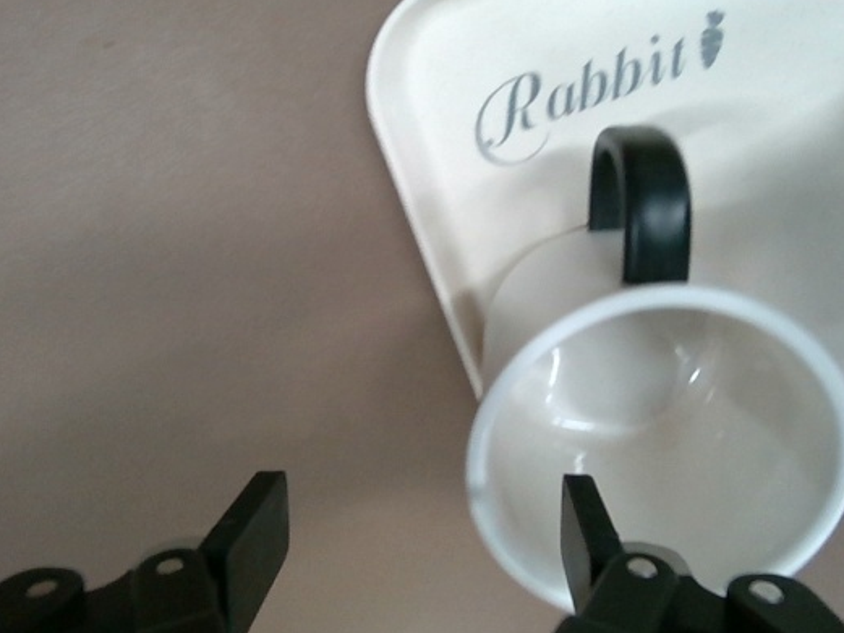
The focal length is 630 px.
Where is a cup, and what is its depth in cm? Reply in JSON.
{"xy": [663, 386], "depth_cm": 23.5}
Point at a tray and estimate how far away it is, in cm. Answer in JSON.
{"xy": [754, 21], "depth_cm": 19.6}
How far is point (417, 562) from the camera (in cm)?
27.4
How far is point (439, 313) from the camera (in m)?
0.237
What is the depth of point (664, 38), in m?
0.199
